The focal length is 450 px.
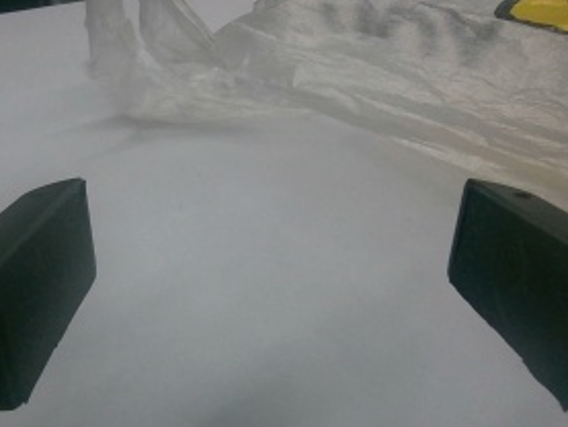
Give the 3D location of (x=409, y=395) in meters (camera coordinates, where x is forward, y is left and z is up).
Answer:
(0.136, -0.037, -0.054)

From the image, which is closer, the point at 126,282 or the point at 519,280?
the point at 519,280

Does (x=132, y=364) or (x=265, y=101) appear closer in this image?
(x=132, y=364)

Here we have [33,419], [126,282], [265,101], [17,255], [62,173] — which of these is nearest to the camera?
[17,255]

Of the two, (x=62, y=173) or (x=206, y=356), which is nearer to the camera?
(x=206, y=356)

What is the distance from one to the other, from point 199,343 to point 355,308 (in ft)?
0.181

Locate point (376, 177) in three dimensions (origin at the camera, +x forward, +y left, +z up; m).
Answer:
(0.216, -0.043, 0.017)

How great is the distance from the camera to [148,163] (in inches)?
8.25

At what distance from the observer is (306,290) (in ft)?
0.530

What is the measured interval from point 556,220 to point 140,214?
0.482ft

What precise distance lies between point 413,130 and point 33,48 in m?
0.260

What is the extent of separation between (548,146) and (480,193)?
172 mm

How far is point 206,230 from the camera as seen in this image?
0.587ft

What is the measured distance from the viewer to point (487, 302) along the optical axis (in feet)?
0.315

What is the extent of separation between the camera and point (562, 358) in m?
0.078

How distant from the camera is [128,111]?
0.797 ft

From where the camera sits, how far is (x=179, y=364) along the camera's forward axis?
0.443 ft

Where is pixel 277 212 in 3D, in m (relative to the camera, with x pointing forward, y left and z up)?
(0.192, 0.003, 0.000)

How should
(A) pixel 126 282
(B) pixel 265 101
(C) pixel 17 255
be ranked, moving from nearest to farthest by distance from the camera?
(C) pixel 17 255, (A) pixel 126 282, (B) pixel 265 101

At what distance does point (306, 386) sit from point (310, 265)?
4.9cm

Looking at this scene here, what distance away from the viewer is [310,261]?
0.172m

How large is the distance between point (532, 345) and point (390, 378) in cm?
6.2

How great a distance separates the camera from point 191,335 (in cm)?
14.3
